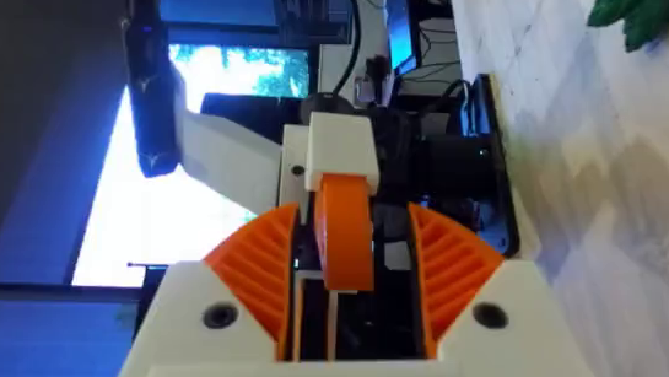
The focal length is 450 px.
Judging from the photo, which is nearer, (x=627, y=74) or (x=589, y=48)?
(x=627, y=74)

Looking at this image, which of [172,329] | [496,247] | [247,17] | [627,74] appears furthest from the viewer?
[247,17]

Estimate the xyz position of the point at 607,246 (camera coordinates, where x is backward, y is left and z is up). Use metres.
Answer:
(-0.259, -0.159, -0.034)

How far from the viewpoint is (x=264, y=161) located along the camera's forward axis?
0.30m

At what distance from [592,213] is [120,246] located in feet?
8.21

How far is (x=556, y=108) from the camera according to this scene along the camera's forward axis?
322mm

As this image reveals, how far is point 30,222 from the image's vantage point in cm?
231.6

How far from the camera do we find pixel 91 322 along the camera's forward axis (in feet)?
6.95

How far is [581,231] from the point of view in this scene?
0.29 metres

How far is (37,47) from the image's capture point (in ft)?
8.74

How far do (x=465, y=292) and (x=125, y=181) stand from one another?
2690mm

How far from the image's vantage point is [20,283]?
2.20 m

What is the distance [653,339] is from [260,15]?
2.81m

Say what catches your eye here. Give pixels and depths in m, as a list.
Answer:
- holder (340, 147): 0.218 m

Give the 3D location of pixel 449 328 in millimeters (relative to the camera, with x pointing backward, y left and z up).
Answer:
(-109, -28, -34)

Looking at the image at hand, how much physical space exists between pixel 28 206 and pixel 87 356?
86.8 centimetres

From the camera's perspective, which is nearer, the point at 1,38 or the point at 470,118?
the point at 470,118

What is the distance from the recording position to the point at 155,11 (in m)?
0.28
